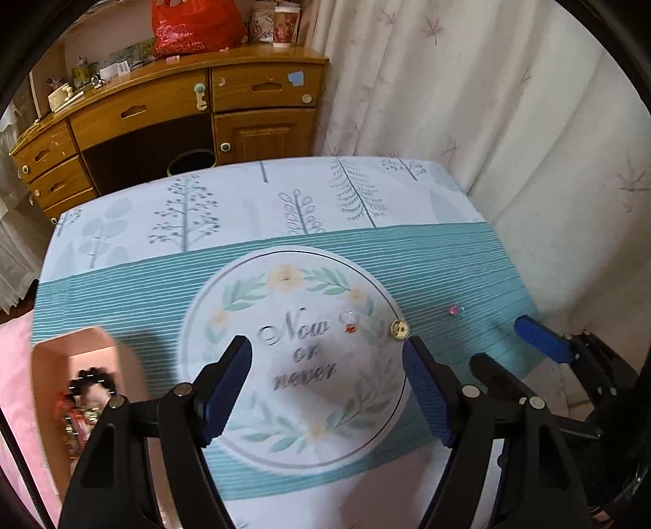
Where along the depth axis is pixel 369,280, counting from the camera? 0.244 meters
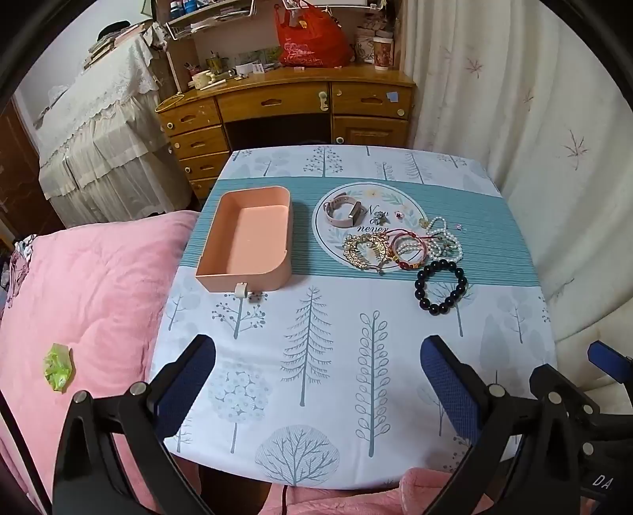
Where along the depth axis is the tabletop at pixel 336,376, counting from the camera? 0.279 meters
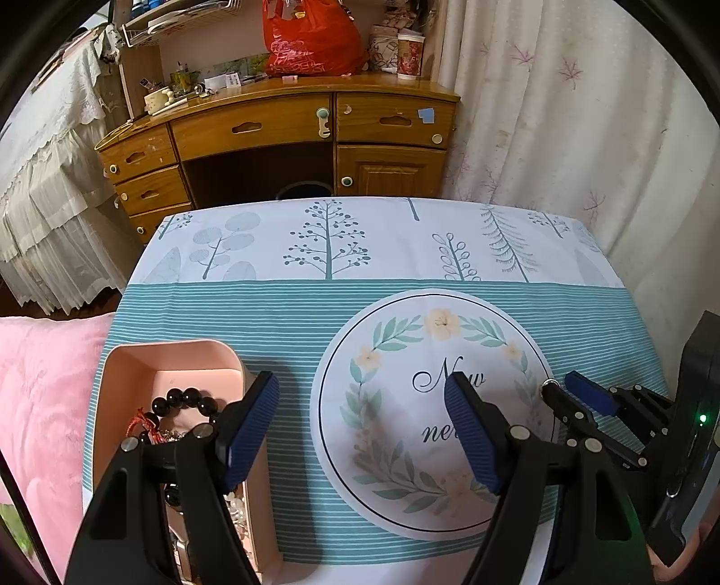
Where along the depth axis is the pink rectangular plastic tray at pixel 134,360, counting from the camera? 0.165 meters
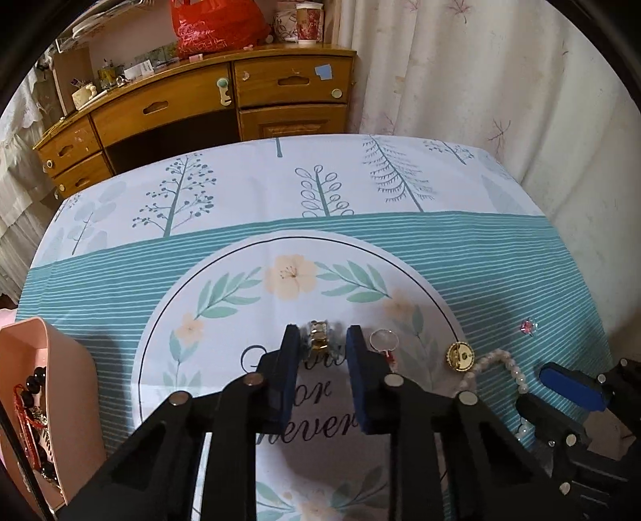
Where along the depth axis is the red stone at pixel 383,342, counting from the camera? 0.130 meters
